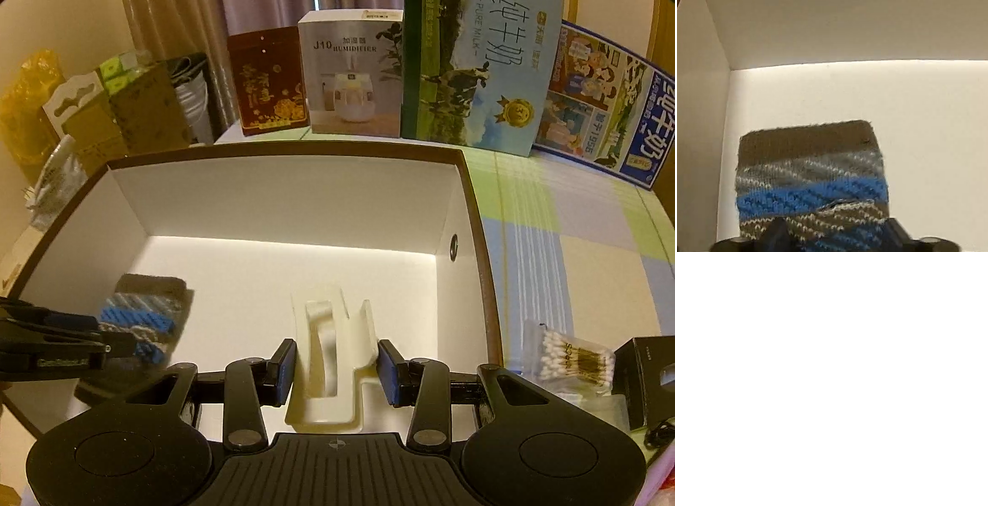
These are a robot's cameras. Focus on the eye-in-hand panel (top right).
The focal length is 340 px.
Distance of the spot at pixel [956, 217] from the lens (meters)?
0.209 m
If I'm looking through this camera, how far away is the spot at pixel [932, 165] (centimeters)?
22.8 cm
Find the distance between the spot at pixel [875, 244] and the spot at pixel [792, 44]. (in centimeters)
15.5 cm
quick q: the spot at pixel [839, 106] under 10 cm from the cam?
no
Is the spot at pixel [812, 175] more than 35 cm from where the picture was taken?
no
